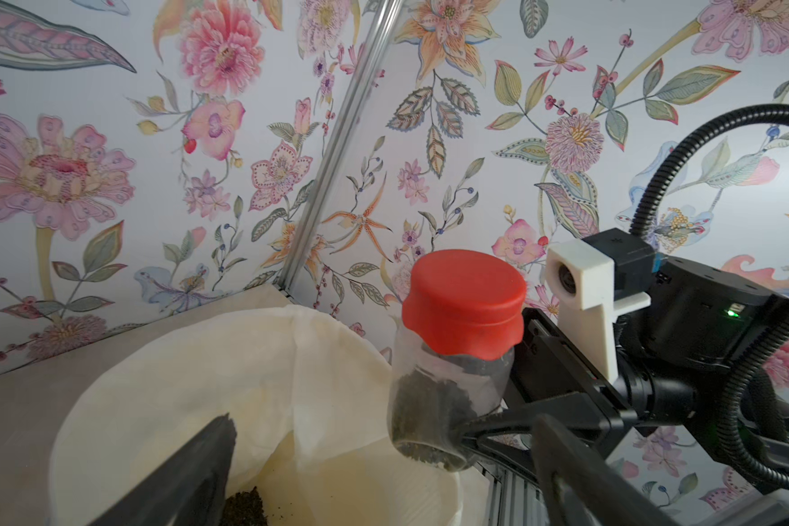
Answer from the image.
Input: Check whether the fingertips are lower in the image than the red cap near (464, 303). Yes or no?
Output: Yes.
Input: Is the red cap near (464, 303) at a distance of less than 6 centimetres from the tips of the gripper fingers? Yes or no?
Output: No.
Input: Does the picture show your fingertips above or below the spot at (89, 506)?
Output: Above.
